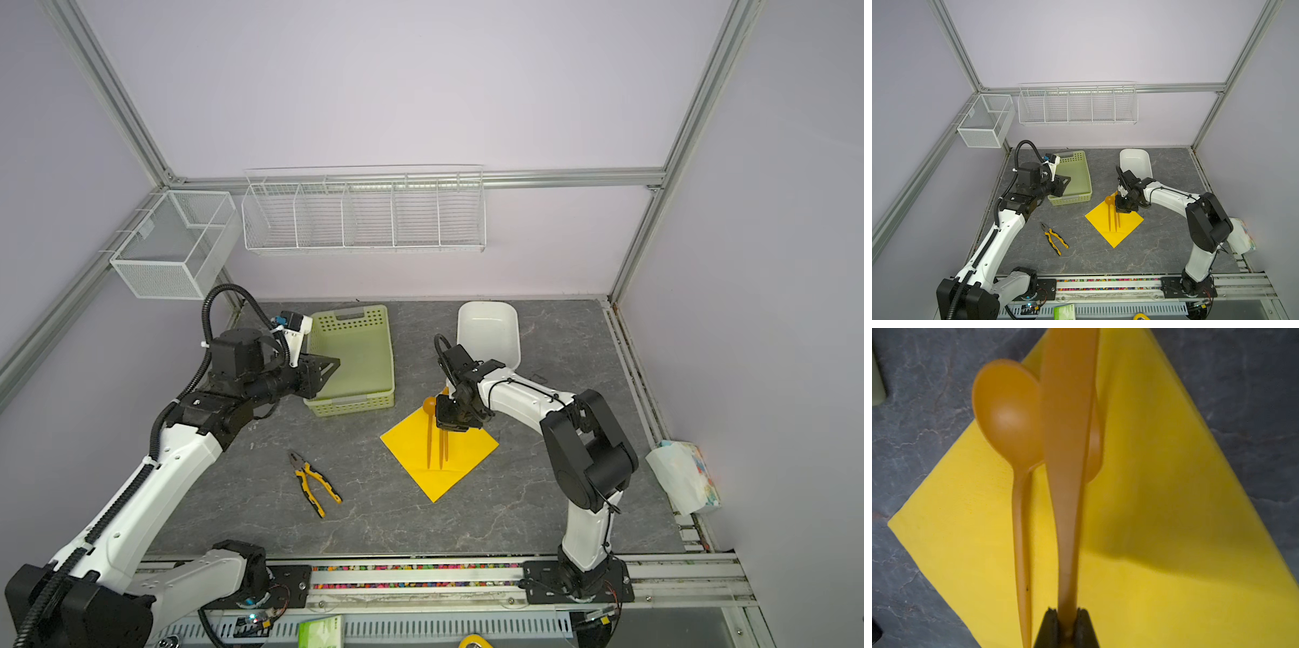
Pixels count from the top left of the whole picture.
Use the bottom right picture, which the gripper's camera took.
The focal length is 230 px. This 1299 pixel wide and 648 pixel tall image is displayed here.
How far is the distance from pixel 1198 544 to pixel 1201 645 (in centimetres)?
5.4

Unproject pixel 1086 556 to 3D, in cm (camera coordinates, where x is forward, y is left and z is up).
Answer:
(12.0, 0.0, -3.5)

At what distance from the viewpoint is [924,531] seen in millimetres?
150

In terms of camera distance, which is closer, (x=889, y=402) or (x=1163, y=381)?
(x=1163, y=381)

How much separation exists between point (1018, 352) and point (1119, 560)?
4.07 inches

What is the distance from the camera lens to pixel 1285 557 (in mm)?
97

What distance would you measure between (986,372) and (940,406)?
0.174ft

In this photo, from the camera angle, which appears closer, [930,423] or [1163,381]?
[1163,381]

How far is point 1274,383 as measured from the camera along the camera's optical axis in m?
0.082

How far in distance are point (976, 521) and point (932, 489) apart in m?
0.036

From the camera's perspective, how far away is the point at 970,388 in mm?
111

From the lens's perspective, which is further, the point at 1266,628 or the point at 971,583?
the point at 971,583

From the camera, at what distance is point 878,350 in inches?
4.70

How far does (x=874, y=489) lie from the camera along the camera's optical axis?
156 millimetres

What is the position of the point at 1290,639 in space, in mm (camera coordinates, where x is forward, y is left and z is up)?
(106, -88, -62)

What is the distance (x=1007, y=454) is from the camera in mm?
107

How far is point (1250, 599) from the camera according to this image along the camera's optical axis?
0.345 feet
